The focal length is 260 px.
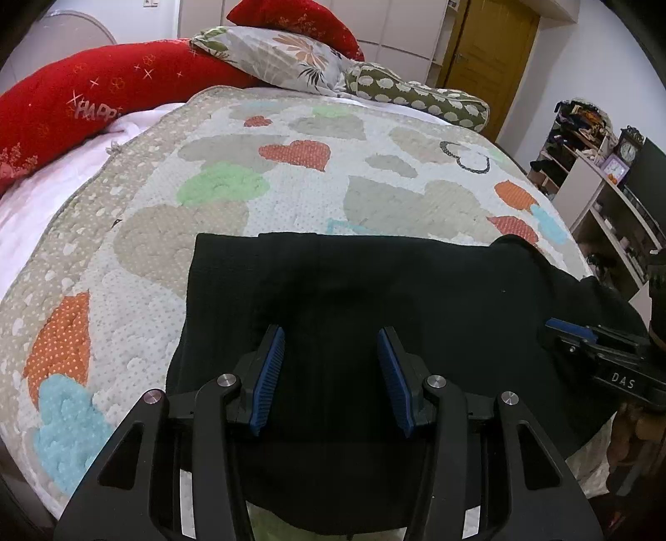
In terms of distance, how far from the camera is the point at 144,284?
0.484 ft

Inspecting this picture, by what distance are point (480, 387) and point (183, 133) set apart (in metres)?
0.46

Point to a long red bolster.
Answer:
(83, 100)

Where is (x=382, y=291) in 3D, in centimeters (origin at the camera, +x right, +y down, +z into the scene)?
(3.1, 1.1, 14.9)

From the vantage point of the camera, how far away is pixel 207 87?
0.44 meters

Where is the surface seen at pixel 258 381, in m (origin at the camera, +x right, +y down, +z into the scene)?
(-0.024, 0.037, 0.078)

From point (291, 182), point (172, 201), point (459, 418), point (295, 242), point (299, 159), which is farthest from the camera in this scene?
point (299, 159)

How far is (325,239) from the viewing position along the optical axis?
16.0cm

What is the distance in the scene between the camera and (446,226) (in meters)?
0.24

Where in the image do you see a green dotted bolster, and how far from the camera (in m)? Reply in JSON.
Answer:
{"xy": [416, 96], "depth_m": 0.534}

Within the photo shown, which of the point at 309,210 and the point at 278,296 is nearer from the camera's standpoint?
the point at 278,296

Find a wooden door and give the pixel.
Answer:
(491, 42)

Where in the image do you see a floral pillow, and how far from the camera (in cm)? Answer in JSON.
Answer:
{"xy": [283, 54], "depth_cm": 44.3}

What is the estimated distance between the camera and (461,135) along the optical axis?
19.91 inches

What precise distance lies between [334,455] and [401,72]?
2.30m

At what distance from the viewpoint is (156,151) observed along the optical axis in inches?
10.38

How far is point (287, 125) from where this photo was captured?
0.35 metres

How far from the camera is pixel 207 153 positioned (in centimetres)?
27.2

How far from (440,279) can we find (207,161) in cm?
27.6

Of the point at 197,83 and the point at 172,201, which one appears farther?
the point at 197,83

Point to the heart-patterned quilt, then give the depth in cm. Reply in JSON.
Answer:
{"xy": [250, 175], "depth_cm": 24.8}

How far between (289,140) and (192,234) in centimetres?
20.8
